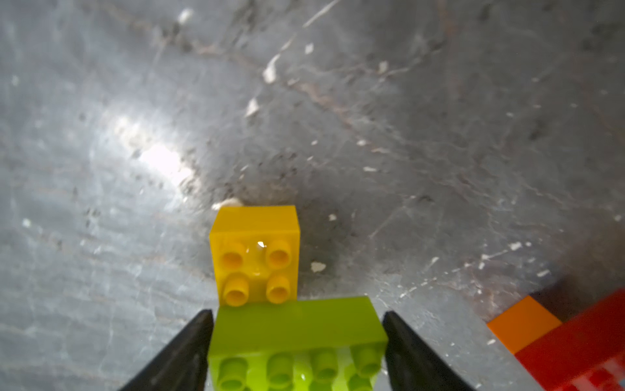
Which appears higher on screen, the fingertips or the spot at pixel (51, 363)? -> The fingertips.
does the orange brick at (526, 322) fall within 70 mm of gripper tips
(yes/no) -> No.
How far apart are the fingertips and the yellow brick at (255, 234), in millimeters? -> 45 mm.
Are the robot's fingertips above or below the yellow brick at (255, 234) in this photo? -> Below.
